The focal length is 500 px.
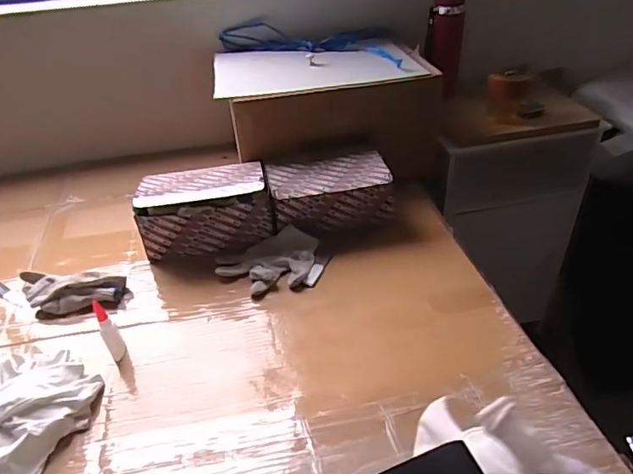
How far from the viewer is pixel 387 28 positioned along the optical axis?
1235 millimetres

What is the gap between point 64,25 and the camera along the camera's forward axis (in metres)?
1.29

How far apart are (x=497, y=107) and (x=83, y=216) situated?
38.00 inches

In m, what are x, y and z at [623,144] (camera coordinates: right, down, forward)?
(0.798, -0.241, 1.299)

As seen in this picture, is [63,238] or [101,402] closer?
[101,402]

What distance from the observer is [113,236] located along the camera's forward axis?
101.8cm

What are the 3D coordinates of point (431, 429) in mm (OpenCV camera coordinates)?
(79, 132, 344)

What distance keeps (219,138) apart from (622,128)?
43.74 inches

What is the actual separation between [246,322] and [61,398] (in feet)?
0.91

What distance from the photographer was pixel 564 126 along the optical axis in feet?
3.97

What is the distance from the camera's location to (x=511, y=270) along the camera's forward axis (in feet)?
5.26

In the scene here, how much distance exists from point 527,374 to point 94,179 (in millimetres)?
1216

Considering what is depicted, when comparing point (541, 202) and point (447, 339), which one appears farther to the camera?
point (541, 202)

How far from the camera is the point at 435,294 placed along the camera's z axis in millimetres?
830

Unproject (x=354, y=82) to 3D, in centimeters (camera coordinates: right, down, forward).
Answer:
(8.1, -33.2, 107.1)

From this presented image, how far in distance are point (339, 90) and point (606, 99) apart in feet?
2.46

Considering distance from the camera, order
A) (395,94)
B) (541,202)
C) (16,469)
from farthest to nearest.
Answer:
1. (541,202)
2. (395,94)
3. (16,469)

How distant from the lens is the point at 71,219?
1.09m

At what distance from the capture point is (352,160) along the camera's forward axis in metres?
1.05

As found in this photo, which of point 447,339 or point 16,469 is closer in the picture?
point 16,469

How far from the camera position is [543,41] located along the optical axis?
159.9cm

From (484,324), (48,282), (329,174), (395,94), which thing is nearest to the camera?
(484,324)

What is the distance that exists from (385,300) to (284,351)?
188 millimetres
